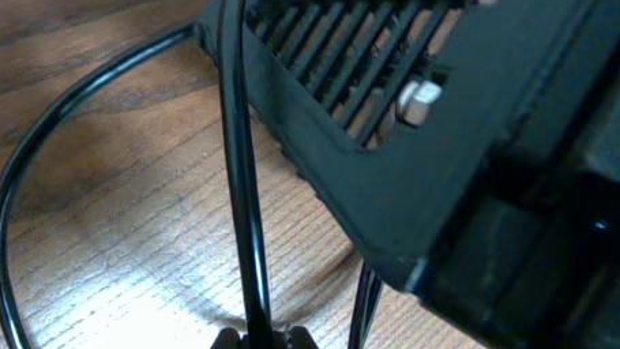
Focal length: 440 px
If I'm looking through this camera, how far away is pixel x=273, y=37, in centimeters? Reply in plain English.
The range from the camera to pixel x=273, y=37 is 9.8 cm.
i need the depth for pixel x=247, y=187
In centimeters, please. Reply in plain English.
The estimated depth of pixel x=247, y=187 from the camera is 8.5 cm.
Find the distance between pixel x=151, y=107 and pixel x=273, y=37. In centimeters, please. Reply in plain English.
The direct distance between pixel x=151, y=107 and pixel x=273, y=37 works out to 5.7 cm.
Tell me the distance from the viewpoint to pixel x=517, y=74. In centimeters, please. Reply in plain English.
The range from the camera to pixel x=517, y=74 is 6.3 cm.
